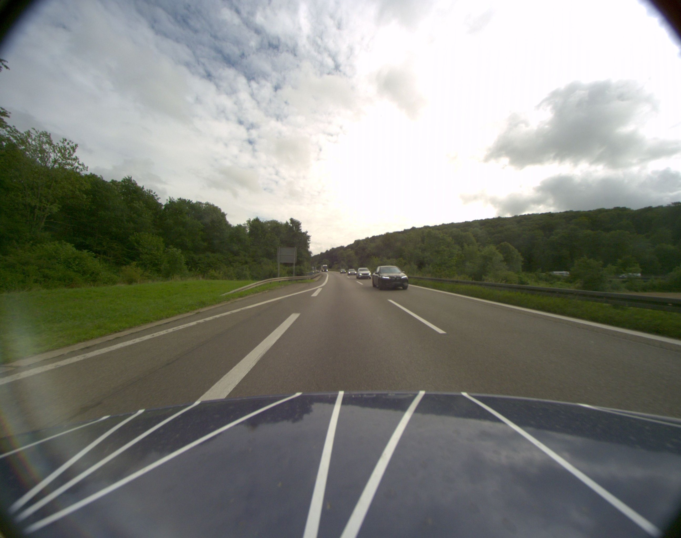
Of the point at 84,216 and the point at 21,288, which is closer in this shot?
the point at 21,288

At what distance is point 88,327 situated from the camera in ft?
21.3

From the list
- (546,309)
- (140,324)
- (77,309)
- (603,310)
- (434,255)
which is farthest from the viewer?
(434,255)

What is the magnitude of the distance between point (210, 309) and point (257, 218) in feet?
227

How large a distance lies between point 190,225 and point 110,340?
4756 cm

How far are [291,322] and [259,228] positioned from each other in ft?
205

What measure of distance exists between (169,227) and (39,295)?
130 feet

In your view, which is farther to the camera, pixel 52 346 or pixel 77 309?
pixel 77 309

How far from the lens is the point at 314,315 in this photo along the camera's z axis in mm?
8827

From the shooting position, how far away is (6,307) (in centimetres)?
857

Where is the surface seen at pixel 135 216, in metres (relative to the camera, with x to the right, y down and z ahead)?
(-34.45, -9.23, 39.93)

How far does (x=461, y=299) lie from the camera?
11320 mm

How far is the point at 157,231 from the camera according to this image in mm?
42728

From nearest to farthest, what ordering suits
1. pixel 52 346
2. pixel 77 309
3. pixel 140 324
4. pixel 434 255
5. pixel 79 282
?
pixel 52 346
pixel 140 324
pixel 77 309
pixel 79 282
pixel 434 255

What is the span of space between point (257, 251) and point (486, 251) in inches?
2767

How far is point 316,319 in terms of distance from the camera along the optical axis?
8037mm

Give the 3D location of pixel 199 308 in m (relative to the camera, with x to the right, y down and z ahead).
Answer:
(-5.97, 1.52, 10.05)

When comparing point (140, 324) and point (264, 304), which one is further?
point (264, 304)

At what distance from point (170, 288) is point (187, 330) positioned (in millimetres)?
12222

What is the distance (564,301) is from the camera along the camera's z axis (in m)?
7.66

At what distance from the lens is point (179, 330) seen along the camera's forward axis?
272 inches

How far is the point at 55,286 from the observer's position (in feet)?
41.6

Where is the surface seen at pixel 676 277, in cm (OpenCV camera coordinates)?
(10877, 176, 7782)
